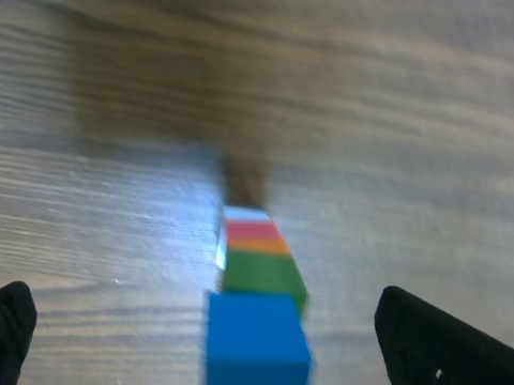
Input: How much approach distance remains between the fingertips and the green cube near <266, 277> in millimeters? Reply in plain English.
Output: Depth-wise, along the approach, the green cube near <266, 277> lies in front of the fingers by 24mm.
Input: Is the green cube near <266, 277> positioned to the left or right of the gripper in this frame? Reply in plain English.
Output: To grasp the green cube near <266, 277>, the jaws have to slide right.
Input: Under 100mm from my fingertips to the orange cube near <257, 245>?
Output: Yes
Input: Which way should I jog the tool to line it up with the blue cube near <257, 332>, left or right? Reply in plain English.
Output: To line up with the blue cube near <257, 332>, the gripper must shift right.
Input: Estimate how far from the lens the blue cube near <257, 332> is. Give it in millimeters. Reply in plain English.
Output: The blue cube near <257, 332> is at a depth of 101mm.
